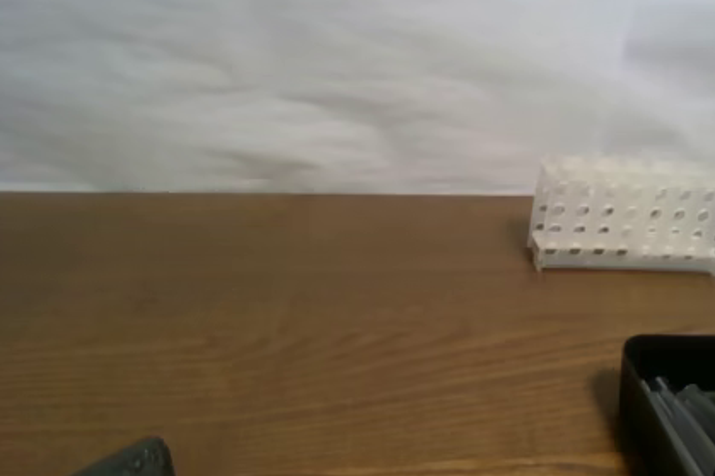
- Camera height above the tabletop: 0.254 meters.
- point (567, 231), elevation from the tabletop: 0.039 meters.
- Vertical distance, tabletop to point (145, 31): 0.165 meters.
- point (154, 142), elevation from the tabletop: 0.056 meters.
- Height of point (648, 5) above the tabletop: 0.212 meters.
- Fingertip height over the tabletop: 0.174 meters.
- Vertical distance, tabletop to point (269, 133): 0.068 meters.
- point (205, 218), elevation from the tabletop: 0.000 meters.
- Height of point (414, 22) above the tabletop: 0.184 meters.
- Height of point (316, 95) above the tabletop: 0.109 meters.
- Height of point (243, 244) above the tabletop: 0.000 meters.
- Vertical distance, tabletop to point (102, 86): 0.111 meters.
